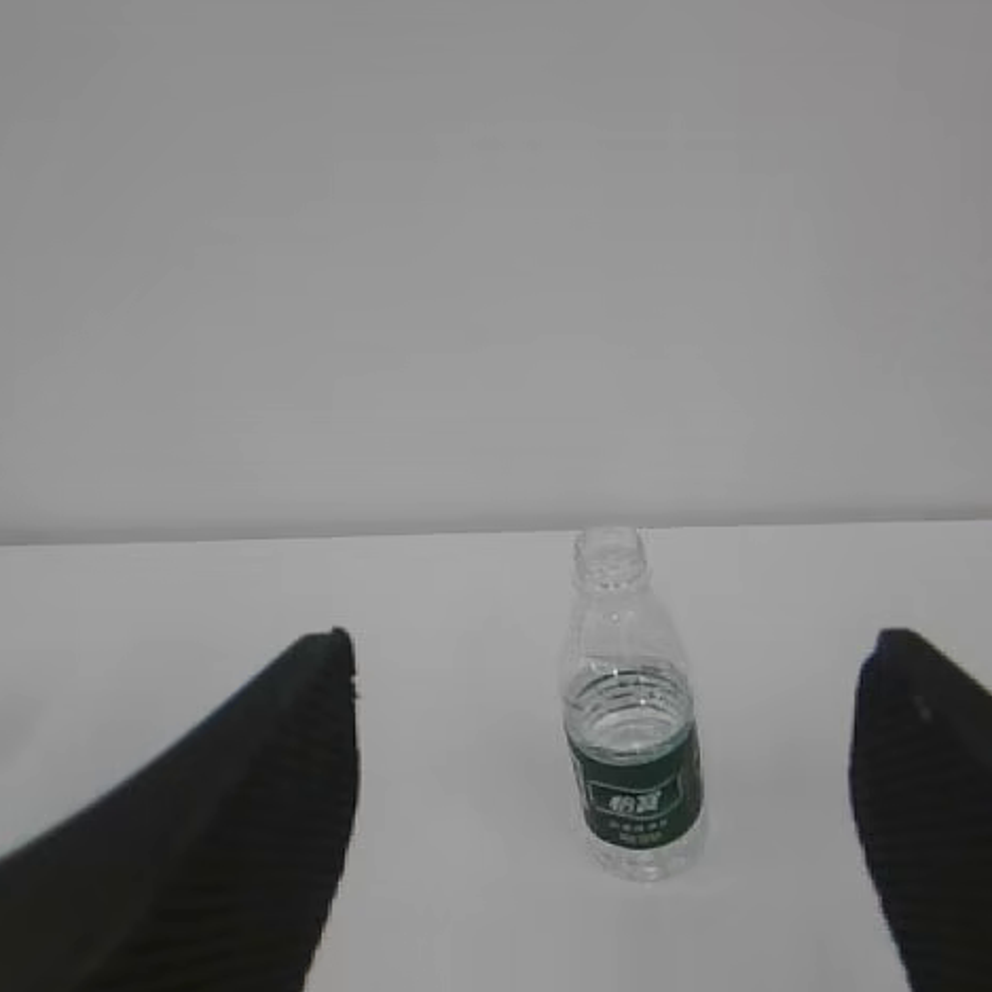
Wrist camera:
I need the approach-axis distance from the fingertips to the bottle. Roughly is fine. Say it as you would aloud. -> two hundred fifty-seven millimetres
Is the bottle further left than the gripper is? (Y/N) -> N
